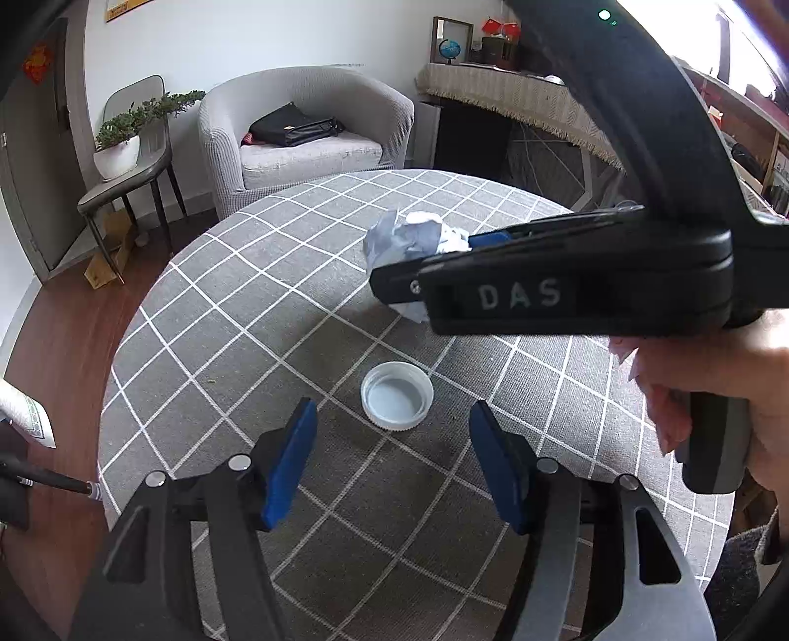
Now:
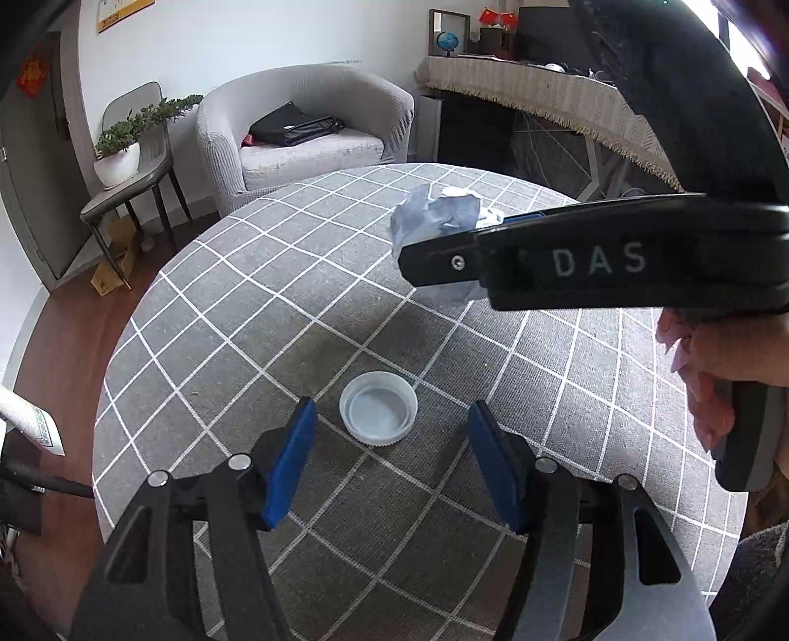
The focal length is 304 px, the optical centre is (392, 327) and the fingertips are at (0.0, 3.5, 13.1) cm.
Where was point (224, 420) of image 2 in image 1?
[242, 407]
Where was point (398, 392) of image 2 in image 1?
[413, 382]
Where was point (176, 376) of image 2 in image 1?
[190, 364]
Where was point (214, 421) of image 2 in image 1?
[232, 408]
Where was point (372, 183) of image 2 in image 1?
[379, 187]
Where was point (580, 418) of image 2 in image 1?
[577, 409]
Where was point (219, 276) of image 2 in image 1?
[232, 269]
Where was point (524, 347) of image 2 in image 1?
[525, 344]
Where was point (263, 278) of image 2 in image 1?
[278, 273]
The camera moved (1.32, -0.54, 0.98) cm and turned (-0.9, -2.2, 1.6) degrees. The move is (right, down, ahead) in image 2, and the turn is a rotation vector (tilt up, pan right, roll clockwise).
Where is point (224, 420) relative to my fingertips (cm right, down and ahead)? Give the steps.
Same point in image 1: (242, 407)
Lens distortion: too large to triangulate
Depth ~ 11.9 cm
Right of the camera ~ -7.7 cm
Down from the camera ~ 4.3 cm
From the fingertips = (right, down, depth) - fingertips = (-7.7, 4.3, 11.9) - (0.0, 3.5, 13.1) = (-7.7, 0.8, -1.2) cm
Between the fingers? no
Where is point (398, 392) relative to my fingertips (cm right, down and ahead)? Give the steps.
Same point in image 1: (413, 382)
Lens distortion: small
Without the rotation = (413, 382) rotated by (0.9, 2.2, -1.6) degrees = (426, 376)
Shift in x = 426 - 398 = 28 px
Pixels from centre = 426 - 392 = 34 px
Depth = (focal length * move right - pixels from centre * move ahead) / shift = (304 * 1.32 - 34 * 0.98) / 28 = (401.28 - 33.32) / 28 = 367.96 / 28 = 13.1 cm
Right of the camera = (x - centre x) * depth / focal length = (398 - 392) * 13.1 / 304 = 0.3 cm
Down from the camera = (y - centre y) * depth / focal length = (392 - 327) * 13.1 / 304 = 2.8 cm
From the fingertips = (right, down, depth) - fingertips = (0.3, 2.8, 13.1) - (0.0, 3.5, 13.1) = (0.3, -0.7, 0.0) cm
Between the fingers? yes
